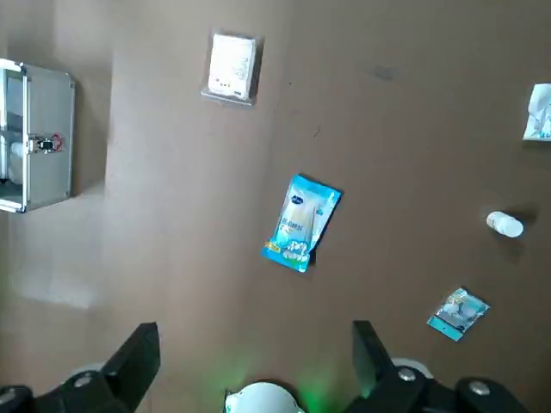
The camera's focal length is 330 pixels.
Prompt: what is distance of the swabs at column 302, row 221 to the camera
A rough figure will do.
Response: 64 cm

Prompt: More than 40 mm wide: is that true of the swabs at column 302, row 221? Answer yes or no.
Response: Yes

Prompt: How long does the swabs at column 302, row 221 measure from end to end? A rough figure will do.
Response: 18 cm

